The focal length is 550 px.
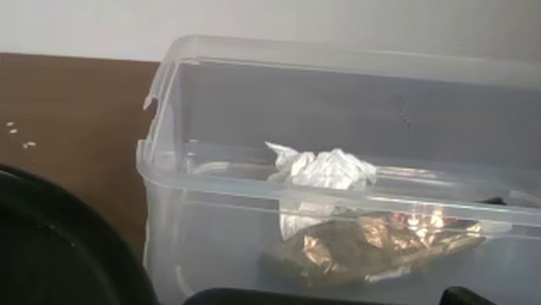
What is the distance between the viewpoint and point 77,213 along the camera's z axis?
0.353 m

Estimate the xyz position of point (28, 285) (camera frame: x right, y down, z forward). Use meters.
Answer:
(-0.144, 0.080, 0.315)

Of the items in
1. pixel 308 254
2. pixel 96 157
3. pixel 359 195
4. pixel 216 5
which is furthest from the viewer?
pixel 216 5

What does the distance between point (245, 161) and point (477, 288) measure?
0.203m

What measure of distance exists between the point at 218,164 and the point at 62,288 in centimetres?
17.0

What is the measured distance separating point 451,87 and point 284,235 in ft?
0.705

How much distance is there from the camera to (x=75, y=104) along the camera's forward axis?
51.5cm

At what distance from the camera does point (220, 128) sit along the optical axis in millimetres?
443

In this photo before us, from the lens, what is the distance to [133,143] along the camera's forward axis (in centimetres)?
47.1

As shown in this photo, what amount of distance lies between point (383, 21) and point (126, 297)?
434mm

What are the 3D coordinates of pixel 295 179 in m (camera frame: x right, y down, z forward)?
(0.015, 0.018, 0.382)

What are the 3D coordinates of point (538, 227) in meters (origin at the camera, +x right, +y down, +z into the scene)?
(0.115, 0.032, 0.270)

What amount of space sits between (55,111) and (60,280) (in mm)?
225

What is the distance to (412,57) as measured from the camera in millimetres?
424

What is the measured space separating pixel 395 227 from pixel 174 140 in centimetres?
15.4

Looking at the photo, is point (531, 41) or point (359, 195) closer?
point (359, 195)

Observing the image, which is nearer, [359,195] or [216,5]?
[359,195]

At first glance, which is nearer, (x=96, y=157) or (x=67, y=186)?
(x=67, y=186)

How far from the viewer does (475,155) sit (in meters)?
0.475

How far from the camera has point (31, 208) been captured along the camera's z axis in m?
0.362

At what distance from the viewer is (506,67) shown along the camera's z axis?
1.419ft

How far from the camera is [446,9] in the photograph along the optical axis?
2.042ft

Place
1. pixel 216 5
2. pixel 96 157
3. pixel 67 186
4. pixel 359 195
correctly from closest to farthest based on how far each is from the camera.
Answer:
1. pixel 359 195
2. pixel 67 186
3. pixel 96 157
4. pixel 216 5
